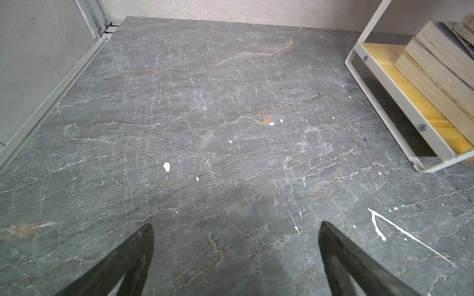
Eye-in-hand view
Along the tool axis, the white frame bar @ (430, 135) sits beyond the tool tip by 91 mm.
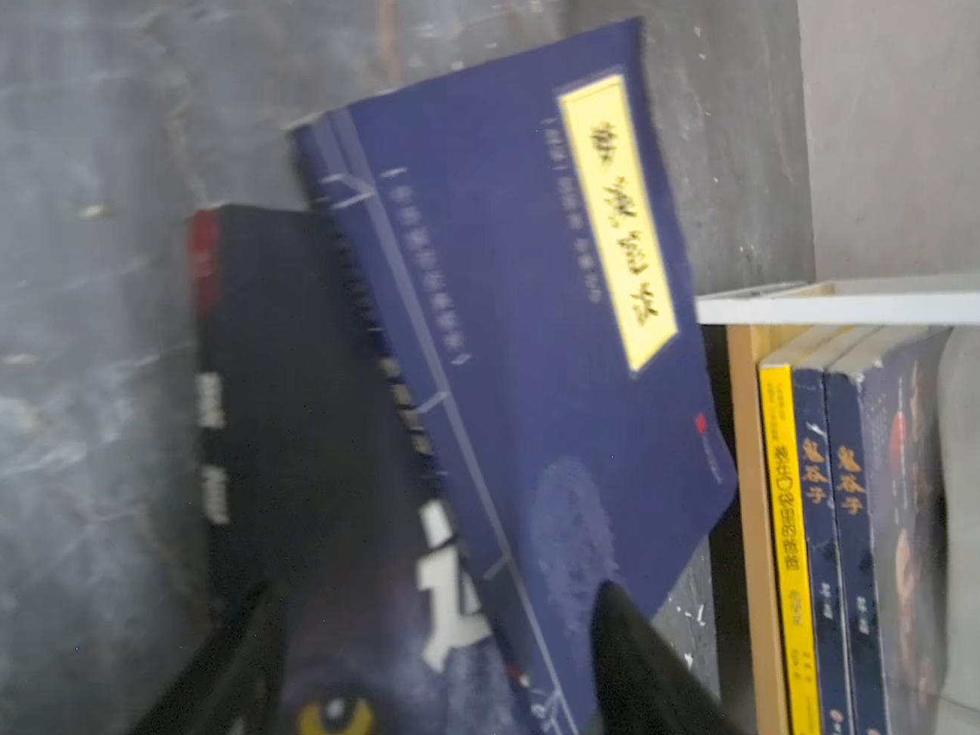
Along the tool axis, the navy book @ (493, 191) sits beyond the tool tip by 74 mm.
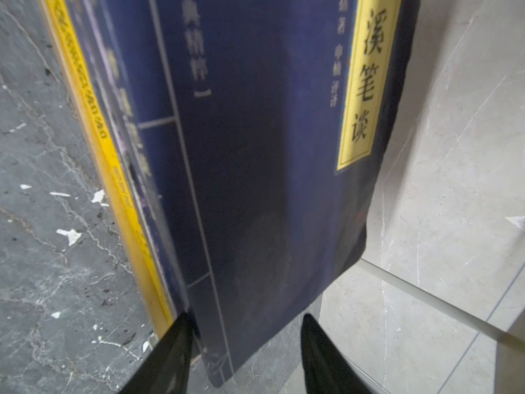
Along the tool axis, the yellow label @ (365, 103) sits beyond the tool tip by 45 mm.
